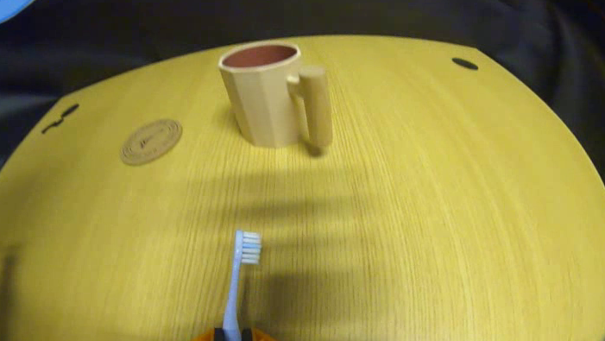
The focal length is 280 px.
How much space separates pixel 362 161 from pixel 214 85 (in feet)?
0.94

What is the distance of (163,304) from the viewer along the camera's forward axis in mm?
164

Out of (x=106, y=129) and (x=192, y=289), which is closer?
(x=192, y=289)

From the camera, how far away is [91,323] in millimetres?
145

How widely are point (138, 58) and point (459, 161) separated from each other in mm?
665

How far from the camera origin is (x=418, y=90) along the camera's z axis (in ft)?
1.15

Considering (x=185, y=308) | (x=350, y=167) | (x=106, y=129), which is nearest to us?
(x=185, y=308)

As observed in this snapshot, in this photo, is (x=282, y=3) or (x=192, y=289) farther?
(x=282, y=3)

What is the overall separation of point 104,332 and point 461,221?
1.024 ft

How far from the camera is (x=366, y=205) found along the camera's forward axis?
0.727ft

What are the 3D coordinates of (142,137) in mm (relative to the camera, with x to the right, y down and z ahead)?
(-210, -57, 328)

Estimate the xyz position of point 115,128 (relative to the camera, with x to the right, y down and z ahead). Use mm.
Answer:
(-289, -89, 364)

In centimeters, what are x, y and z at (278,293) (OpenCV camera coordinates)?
(-1.3, 9.4, 17.1)

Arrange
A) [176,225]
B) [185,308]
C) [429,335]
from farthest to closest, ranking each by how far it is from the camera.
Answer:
1. [176,225]
2. [185,308]
3. [429,335]

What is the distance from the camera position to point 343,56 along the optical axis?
44.0cm

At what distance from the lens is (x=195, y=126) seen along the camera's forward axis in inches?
12.95

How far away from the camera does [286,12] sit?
0.47 metres

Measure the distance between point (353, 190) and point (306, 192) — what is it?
0.04 m

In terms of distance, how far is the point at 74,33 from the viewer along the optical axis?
382 millimetres

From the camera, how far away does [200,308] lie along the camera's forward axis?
0.16 meters

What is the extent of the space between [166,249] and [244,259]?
0.291 ft

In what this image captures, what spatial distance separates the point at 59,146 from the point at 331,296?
0.53 meters

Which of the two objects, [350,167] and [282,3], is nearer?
[350,167]
